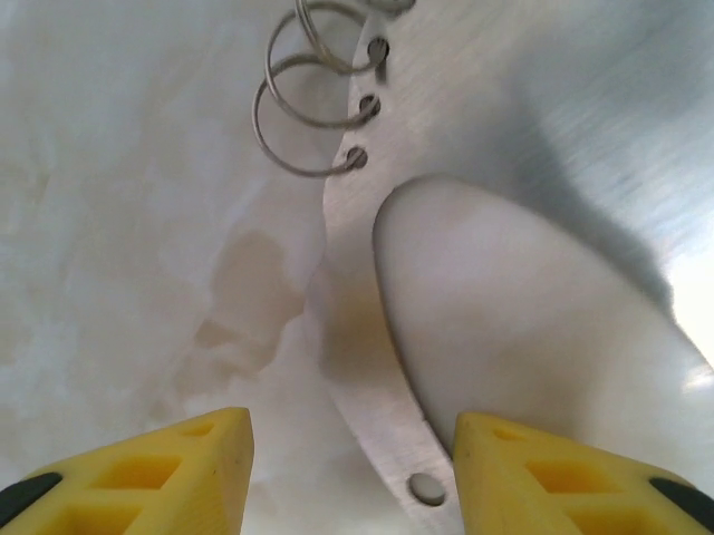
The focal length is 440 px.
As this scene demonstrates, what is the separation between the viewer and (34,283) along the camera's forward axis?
14.1 centimetres

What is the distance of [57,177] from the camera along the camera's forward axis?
125 millimetres

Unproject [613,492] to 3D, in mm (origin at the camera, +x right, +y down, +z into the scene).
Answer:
(37, 31, 62)

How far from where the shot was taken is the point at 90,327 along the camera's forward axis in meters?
0.135

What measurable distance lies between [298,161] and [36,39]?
84 millimetres

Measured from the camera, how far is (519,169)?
7.7 centimetres

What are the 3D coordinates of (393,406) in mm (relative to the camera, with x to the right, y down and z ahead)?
(10, 30, 99)

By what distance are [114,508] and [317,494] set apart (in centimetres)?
6.5

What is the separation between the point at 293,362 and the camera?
107 mm

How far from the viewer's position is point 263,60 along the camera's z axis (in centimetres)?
9.1

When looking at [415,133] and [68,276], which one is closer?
[415,133]

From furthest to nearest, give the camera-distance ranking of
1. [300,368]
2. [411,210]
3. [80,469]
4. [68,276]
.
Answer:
[68,276], [300,368], [411,210], [80,469]

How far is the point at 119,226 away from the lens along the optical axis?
0.119m

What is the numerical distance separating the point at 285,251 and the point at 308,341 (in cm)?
2.2

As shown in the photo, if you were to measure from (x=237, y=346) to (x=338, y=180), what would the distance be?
0.051 meters

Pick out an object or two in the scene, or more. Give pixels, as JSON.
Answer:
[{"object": "keyring", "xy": [368, 368]}]

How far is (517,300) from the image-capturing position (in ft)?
0.270

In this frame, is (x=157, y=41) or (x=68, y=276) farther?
(x=68, y=276)
